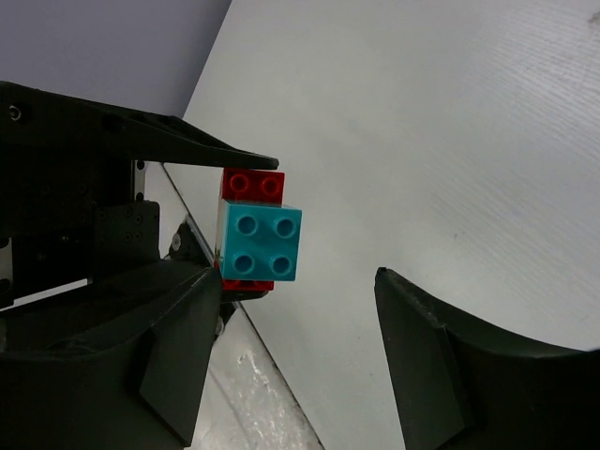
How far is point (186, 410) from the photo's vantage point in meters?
0.105

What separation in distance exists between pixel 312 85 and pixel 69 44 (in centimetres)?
38.1

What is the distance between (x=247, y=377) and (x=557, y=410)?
47.9cm

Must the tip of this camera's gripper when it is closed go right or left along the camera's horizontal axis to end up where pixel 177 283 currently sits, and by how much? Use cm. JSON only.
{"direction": "left", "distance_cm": 6.2}

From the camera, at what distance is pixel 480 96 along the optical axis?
0.988ft

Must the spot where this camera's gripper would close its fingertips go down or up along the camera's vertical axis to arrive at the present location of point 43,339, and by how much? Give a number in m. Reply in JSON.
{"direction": "down", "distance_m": 0.028}

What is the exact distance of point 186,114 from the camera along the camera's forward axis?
0.654 meters

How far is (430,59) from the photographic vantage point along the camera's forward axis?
33.4 centimetres

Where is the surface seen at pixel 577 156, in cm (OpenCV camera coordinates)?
(19.5, -4.7, 25.3)

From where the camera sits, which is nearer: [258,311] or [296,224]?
[296,224]

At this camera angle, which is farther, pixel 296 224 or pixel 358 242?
pixel 358 242

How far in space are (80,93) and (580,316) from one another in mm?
691

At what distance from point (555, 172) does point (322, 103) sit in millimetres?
245

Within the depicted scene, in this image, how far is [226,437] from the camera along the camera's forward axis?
19.82 inches

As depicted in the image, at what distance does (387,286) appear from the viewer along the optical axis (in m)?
0.125

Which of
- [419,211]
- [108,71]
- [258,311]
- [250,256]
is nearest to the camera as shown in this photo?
[250,256]

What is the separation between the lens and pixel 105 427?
0.217 feet

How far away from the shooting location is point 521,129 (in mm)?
278

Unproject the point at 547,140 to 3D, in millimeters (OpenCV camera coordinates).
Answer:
(183, -61, 266)

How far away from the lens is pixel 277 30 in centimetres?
49.0

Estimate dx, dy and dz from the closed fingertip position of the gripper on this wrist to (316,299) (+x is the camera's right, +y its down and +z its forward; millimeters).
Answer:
(22, 63, 261)

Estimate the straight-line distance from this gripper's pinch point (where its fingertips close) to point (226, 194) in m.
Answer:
0.060

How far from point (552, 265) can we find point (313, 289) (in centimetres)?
22.8

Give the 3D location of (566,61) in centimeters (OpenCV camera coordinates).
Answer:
(19.3, -11.6, 26.1)

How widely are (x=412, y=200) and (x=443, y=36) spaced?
5.86 inches

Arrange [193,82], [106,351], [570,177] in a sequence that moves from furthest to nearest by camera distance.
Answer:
[193,82] → [570,177] → [106,351]
